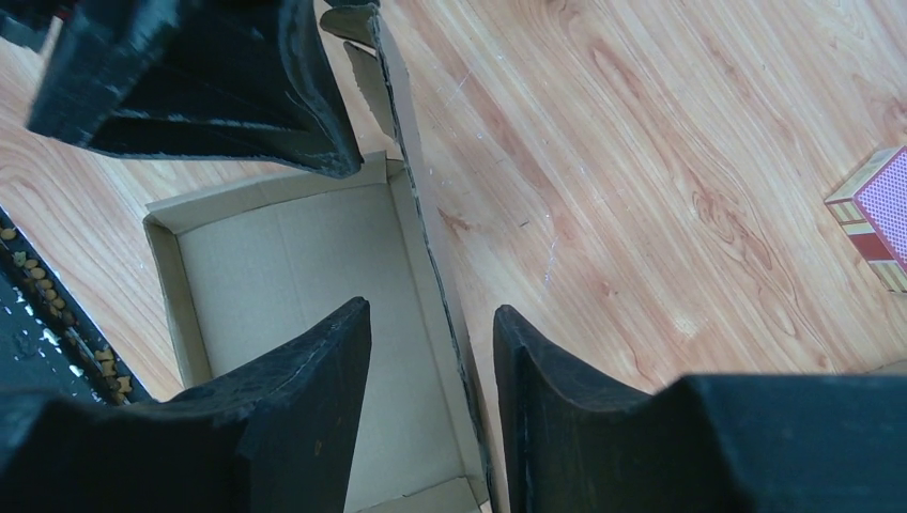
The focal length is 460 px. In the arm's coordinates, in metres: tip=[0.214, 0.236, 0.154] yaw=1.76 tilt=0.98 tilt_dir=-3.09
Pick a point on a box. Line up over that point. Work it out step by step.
Box: pixel (275, 245)
Spot straight below the gripper: (398, 302)
Offset right in the image ≈ -0.074 m
Offset up in the image ≈ 0.035 m
Image right, in the arm's axes = (cos(yaw), sin(yaw)) = (cos(1.76), sin(1.76)) = (-0.188, 0.982)
Image up, in the arm's axes = (-sin(yaw), cos(yaw)) = (-0.982, -0.188)
Move = offset right × image right + offset up × image up = -0.074 × (-0.188, 0.982) + 0.035 × (-0.982, -0.188) = (-0.020, -0.079) m
Target = tip + move = (0.214, 0.236) + (-0.020, -0.079) = (0.194, 0.157) m
Length of the move = √((-0.020)² + (-0.079)²) = 0.081 m
Already lined up (within 0.02 m)? 0.081 ≥ 0.02, so no
